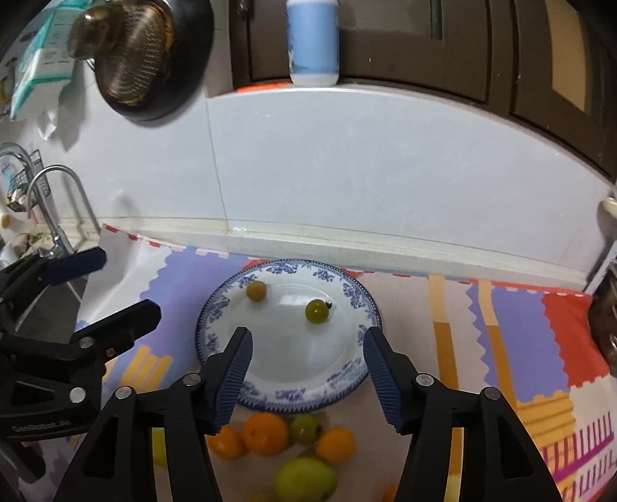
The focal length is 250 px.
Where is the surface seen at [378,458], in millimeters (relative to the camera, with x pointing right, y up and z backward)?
(65, -187, -159)

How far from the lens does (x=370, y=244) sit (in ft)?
1.10

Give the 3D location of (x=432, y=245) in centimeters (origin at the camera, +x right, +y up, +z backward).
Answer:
(17.5, 0.9, -31.7)

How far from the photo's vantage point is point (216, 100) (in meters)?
0.25

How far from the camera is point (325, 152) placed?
27.5 cm

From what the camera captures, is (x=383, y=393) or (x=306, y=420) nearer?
(x=383, y=393)

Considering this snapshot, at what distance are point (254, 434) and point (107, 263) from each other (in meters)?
0.37

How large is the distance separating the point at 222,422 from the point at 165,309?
0.967 ft

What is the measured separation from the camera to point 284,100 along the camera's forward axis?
243 mm

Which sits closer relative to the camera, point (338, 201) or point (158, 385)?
point (158, 385)

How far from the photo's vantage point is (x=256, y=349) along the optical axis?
0.843ft

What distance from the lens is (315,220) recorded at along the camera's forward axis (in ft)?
1.11

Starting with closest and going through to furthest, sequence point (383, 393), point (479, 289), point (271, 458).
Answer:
point (383, 393) → point (271, 458) → point (479, 289)

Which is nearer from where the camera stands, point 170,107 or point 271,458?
point 271,458

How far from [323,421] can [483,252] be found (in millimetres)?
314

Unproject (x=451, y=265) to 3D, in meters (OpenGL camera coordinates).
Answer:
(0.206, -0.019, -0.312)

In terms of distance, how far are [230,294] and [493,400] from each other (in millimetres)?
307

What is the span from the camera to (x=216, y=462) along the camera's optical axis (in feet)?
0.50

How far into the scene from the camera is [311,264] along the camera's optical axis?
35.2 cm

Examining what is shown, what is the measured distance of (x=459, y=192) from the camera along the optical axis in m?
0.26

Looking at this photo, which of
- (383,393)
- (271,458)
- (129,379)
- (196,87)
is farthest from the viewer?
(196,87)

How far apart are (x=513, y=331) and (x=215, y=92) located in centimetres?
52.5

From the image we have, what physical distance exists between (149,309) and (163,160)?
0.31m
